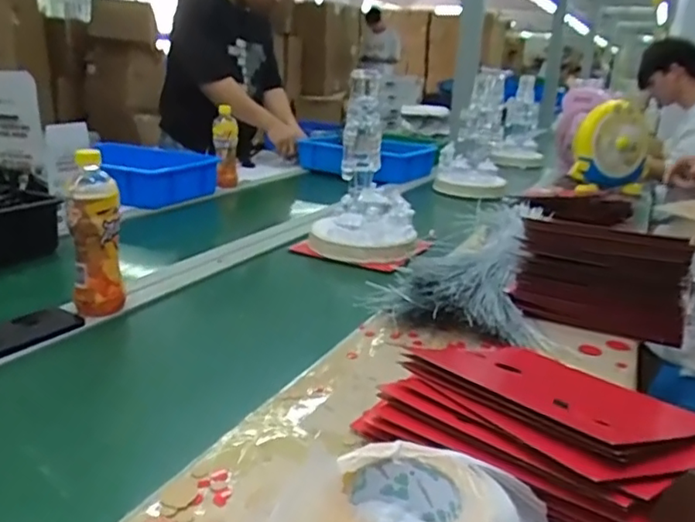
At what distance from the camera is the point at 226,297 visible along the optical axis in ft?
3.317

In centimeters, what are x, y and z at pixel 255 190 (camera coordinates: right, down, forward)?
(-28.3, -21.6, 180.9)

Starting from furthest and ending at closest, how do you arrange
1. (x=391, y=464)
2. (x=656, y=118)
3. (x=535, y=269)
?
(x=656, y=118) → (x=535, y=269) → (x=391, y=464)

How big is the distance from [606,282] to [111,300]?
0.675 metres

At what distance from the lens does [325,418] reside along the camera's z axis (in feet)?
1.893

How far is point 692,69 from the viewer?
2.078 m

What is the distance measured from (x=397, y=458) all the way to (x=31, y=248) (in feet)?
2.816

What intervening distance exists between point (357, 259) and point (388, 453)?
66.3 cm

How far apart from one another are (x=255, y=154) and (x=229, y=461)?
1733 mm

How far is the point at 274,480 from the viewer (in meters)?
0.489

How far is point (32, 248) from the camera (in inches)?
40.80

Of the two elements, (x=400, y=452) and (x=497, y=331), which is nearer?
(x=400, y=452)

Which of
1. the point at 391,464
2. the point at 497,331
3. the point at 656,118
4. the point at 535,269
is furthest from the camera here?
the point at 656,118

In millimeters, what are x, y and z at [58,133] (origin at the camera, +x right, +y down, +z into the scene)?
(-561, -247, 1137)

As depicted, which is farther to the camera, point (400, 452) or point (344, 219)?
point (344, 219)

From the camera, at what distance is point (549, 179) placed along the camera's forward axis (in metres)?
2.389

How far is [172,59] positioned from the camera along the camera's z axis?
83.99 inches

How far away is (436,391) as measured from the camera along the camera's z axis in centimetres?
52.1

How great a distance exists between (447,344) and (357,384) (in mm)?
162

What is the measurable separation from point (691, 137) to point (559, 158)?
0.465m

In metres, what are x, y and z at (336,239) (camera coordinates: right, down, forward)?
(-0.021, -0.040, 1.102)

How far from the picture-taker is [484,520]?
1.271 ft

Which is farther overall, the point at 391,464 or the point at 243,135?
the point at 243,135
